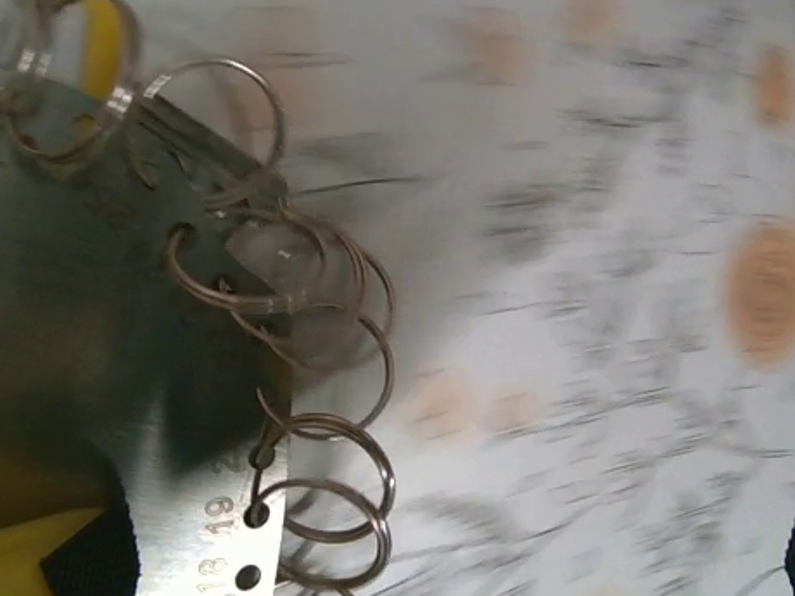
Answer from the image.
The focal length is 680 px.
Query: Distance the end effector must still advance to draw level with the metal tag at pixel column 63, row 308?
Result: 1.1 cm.
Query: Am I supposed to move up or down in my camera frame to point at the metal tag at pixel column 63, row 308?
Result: Up.
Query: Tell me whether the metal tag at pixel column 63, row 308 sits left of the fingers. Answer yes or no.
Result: Yes.
